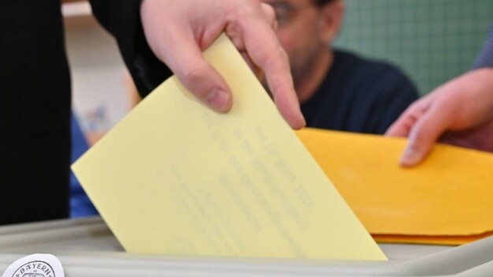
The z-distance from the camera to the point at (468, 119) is 1.329 m.
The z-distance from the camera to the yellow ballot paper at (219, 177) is 0.916 m.
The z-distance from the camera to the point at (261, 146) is 0.906 m.
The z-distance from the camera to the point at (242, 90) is 0.926 m.
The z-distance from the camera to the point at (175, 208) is 0.922 m.
